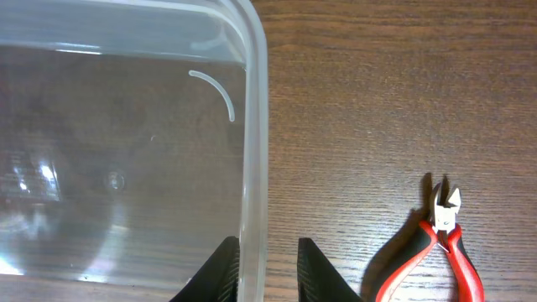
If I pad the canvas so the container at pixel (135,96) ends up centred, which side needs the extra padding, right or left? Left
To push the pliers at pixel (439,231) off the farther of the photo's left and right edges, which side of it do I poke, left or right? Right
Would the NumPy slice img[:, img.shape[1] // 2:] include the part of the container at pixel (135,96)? No
